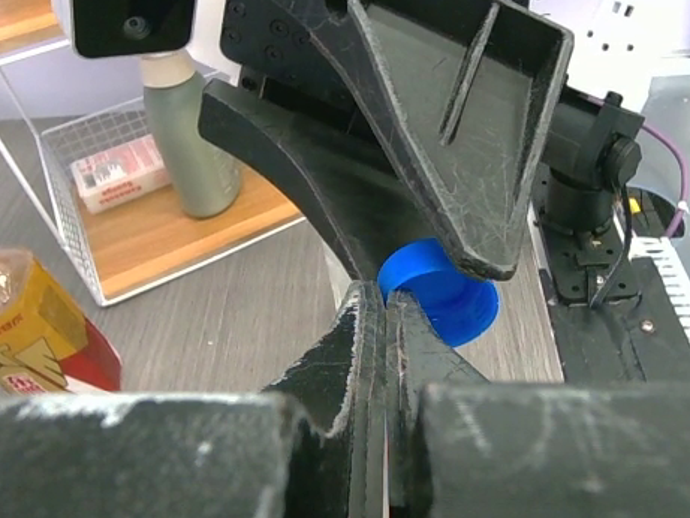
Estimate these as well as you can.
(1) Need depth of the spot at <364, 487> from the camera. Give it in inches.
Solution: 2.5
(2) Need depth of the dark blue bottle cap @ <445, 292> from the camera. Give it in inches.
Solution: 5.7
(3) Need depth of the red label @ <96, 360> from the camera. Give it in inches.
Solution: 18.2
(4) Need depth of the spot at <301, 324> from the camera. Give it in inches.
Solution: 20.4
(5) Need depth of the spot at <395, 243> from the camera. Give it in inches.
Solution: 6.8
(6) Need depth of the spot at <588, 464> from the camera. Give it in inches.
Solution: 1.2
